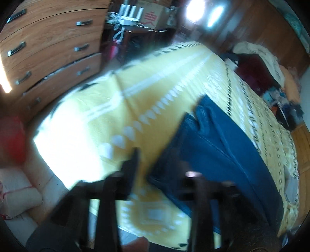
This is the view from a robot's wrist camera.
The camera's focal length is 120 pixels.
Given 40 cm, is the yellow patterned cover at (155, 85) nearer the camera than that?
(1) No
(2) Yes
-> 2
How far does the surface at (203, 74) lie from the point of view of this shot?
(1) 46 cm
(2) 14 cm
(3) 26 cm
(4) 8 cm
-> 1
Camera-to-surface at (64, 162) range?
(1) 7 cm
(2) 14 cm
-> 2
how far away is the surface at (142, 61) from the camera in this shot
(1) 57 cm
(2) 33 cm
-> 2
